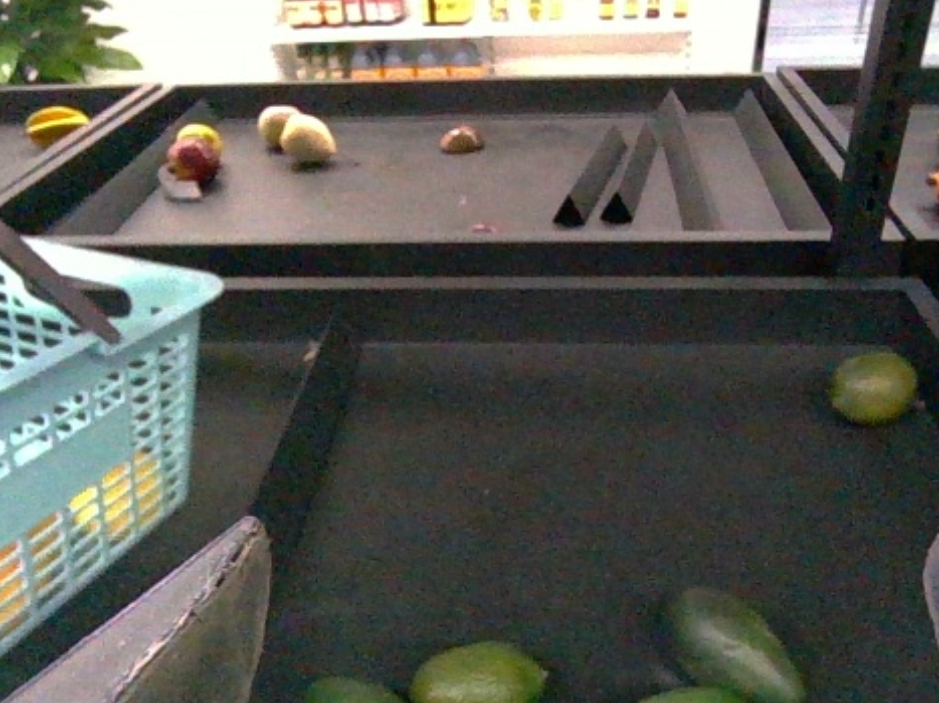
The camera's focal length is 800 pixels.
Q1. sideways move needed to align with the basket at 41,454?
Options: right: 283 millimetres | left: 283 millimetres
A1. left: 283 millimetres

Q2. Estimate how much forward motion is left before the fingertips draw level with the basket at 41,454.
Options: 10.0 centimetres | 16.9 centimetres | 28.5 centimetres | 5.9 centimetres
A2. 28.5 centimetres

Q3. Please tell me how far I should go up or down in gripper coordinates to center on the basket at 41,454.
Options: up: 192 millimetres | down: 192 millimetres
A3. down: 192 millimetres

